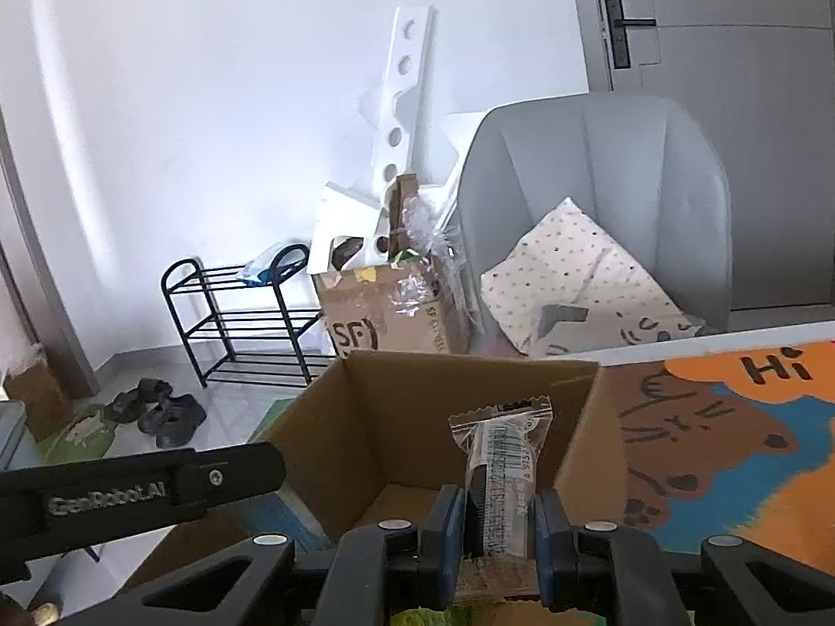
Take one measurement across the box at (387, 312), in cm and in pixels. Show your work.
Actual size ≈ 42.2 cm
Edges: (325, 321), (454, 304)
Size in pixels = √((454 − 325)² + (321 − 304)²) = 130 px
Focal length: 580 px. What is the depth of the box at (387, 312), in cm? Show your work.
Distance from the camera = focal length × actual size / size in pixels = 580 × 42.2 / 130 = 188.3 cm
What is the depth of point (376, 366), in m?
0.319
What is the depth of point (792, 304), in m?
1.939
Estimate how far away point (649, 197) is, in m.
0.974
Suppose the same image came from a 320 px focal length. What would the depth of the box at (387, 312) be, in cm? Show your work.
Distance from the camera = focal length × actual size / size in pixels = 320 × 42.2 / 130 = 103.9 cm
